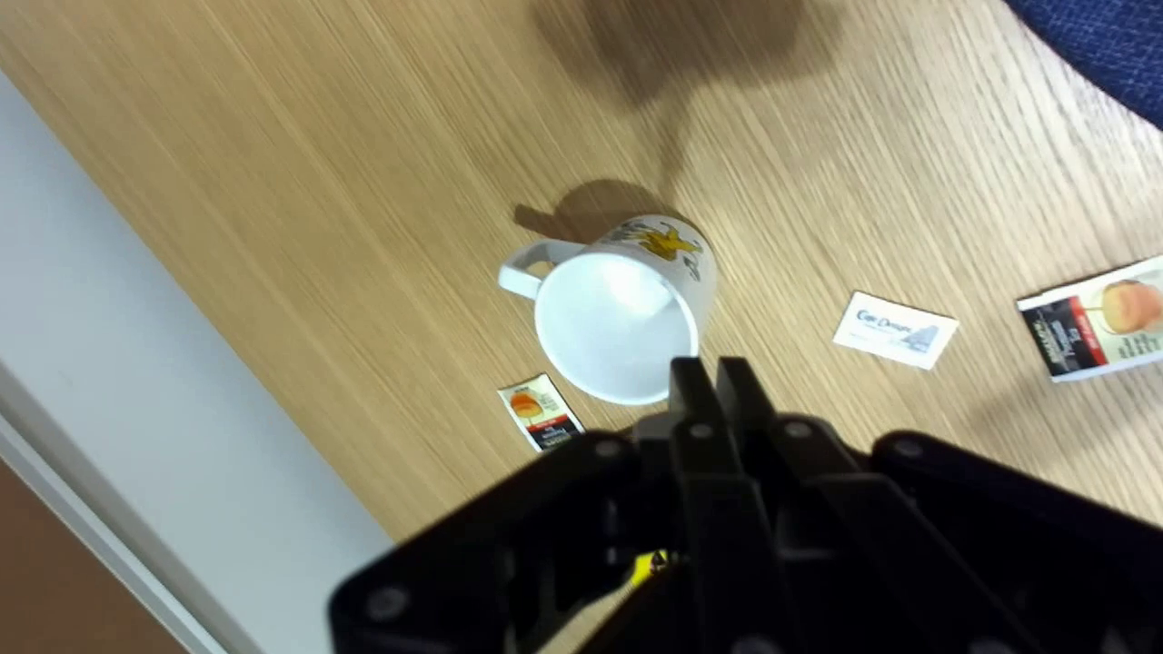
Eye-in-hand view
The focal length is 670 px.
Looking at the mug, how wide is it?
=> 102 mm.
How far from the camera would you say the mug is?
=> 411 mm.
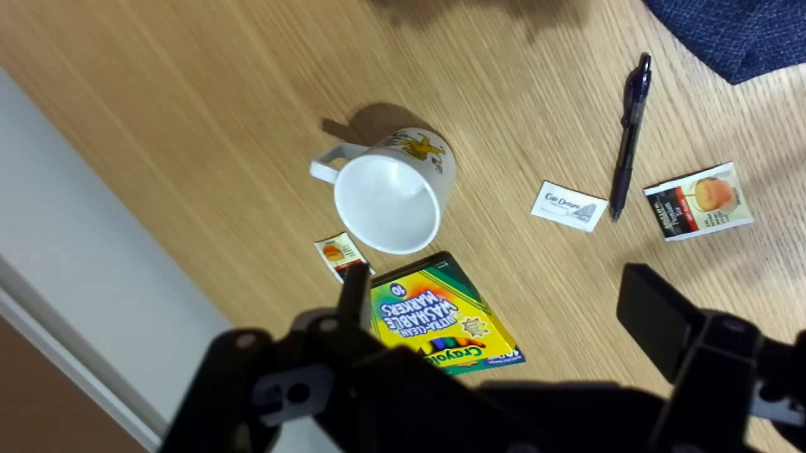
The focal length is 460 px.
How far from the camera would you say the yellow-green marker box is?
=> 535 mm.
